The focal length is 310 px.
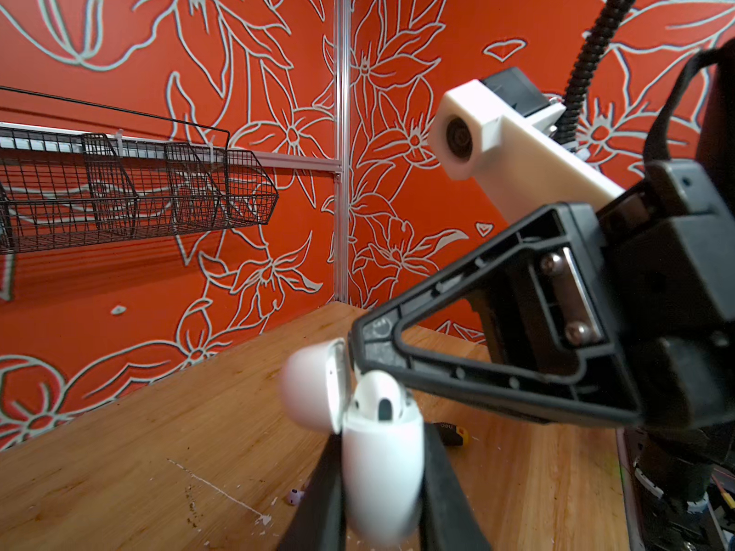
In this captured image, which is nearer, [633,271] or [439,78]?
[633,271]

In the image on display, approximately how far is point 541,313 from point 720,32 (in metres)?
0.752

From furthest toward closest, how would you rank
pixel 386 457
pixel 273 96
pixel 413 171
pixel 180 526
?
1. pixel 413 171
2. pixel 273 96
3. pixel 180 526
4. pixel 386 457

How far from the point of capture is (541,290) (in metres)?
0.100

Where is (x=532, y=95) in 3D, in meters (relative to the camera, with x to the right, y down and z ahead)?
(0.076, -0.077, 0.136)

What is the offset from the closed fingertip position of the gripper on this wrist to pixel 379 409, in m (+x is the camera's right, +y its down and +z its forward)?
(0.000, -0.017, -0.020)

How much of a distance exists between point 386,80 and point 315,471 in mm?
917

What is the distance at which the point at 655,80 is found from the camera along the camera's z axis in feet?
1.728

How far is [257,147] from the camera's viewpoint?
70.9 centimetres

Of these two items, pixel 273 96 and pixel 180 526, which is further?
pixel 273 96

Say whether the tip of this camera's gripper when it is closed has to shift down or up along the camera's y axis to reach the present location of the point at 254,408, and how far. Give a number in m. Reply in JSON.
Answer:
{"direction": "down", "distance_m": 0.159}

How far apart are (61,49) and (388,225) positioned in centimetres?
69.6

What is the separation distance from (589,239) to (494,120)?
0.205 ft

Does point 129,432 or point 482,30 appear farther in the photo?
point 482,30

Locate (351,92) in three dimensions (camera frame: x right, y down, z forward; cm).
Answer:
(-4.5, -50.0, 88.6)

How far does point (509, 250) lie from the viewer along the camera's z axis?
10.0cm

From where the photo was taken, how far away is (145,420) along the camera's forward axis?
19.71 inches

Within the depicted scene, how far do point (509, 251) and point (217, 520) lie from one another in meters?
0.428

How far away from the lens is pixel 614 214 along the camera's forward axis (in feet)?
0.322

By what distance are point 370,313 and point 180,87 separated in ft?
2.174

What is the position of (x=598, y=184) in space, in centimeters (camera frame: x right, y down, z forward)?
(8.8, -3.2, 11.3)

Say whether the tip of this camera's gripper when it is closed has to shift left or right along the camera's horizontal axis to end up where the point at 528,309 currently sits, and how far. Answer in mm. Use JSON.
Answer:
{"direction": "right", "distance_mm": 52}

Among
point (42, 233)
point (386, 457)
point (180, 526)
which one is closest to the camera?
point (386, 457)

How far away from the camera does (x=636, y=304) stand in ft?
0.289

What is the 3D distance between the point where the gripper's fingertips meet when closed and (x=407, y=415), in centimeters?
2.5

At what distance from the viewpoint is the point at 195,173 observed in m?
0.603

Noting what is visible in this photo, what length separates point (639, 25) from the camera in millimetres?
522
